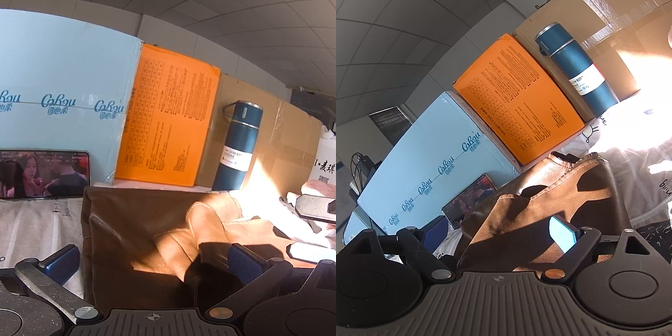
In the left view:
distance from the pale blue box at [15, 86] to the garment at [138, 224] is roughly 0.261 metres
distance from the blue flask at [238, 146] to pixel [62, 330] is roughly 0.475 metres
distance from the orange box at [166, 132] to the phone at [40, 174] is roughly 0.275 metres
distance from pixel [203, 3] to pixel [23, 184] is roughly 3.537 metres
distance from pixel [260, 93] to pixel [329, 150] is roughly 0.404 metres
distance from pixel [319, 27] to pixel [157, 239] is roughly 3.446 metres
